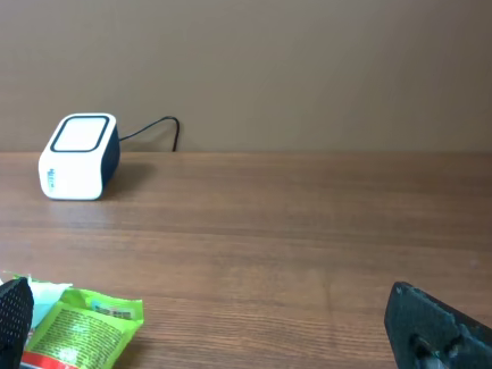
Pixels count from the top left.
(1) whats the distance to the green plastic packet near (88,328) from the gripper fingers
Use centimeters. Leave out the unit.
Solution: 20.9
